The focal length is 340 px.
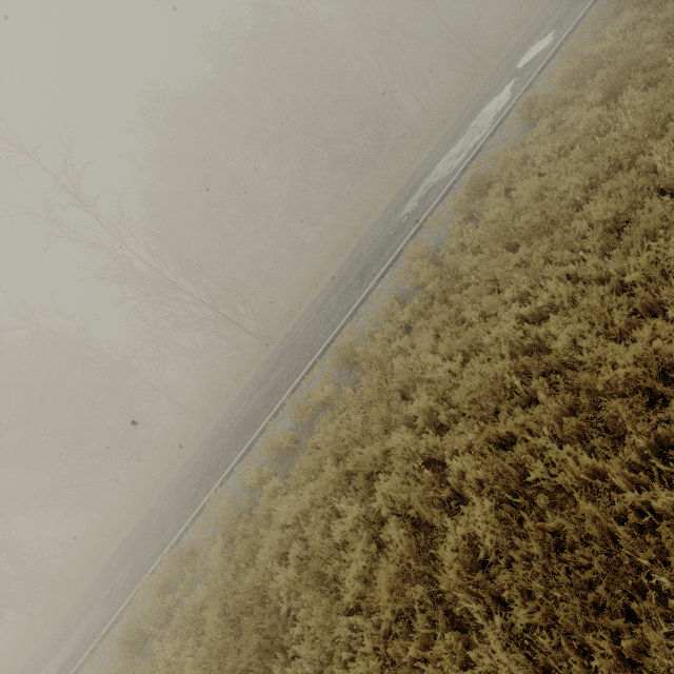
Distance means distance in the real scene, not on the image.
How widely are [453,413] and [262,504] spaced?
4.84m

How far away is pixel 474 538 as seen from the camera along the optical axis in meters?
3.79

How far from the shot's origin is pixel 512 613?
9.74 feet

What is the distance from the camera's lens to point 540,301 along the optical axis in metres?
4.93

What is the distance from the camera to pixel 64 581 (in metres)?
22.2

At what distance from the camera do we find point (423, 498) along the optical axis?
4312 millimetres

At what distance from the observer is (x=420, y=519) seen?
465cm

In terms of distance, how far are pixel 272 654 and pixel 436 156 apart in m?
18.4

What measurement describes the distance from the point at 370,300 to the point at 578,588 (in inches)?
361

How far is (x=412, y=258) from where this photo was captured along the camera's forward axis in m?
9.48

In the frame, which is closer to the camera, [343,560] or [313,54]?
[343,560]

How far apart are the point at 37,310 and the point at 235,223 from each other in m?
15.6

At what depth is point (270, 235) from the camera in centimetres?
3475

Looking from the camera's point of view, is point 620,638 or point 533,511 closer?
point 620,638

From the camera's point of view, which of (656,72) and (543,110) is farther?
(543,110)

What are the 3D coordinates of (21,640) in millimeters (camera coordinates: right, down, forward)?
(-19084, 18383, 20391)

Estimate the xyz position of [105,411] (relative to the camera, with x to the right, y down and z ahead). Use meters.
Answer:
(-18.41, 5.91, 26.84)

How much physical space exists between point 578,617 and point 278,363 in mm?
12836

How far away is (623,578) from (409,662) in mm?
2263

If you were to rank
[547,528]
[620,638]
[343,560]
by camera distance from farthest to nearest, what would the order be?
[343,560], [547,528], [620,638]

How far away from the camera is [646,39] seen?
745 cm

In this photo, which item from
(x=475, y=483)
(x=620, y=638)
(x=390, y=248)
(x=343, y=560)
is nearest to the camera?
(x=620, y=638)
